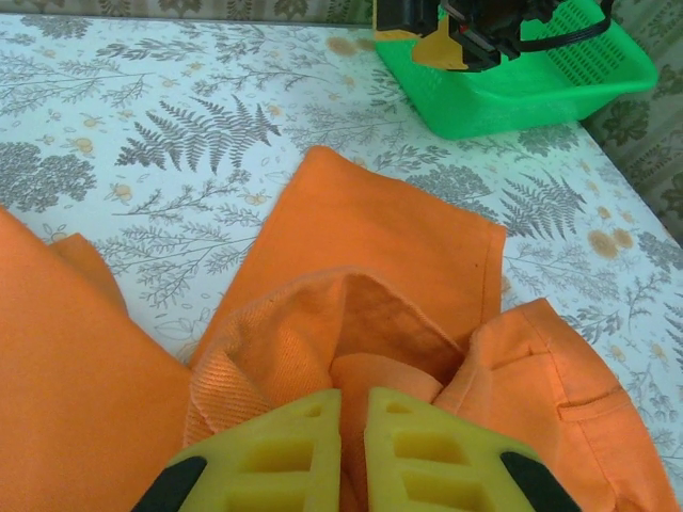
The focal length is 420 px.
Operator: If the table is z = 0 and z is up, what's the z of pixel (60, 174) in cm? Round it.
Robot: 0 centimetres
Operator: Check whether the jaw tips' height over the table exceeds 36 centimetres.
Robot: No
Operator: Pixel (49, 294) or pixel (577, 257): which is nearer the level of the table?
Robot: Pixel (577, 257)
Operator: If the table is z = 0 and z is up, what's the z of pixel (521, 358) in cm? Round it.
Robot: 4 centimetres
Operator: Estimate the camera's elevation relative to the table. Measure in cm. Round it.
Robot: 31 centimetres
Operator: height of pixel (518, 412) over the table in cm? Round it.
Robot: 3 centimetres
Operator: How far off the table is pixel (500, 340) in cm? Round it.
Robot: 4 centimetres
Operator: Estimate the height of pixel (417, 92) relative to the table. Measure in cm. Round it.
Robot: 3 centimetres
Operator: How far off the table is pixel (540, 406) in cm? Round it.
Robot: 3 centimetres
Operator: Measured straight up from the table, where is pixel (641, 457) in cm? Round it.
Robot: 4 centimetres
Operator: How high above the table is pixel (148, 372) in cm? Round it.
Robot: 3 centimetres
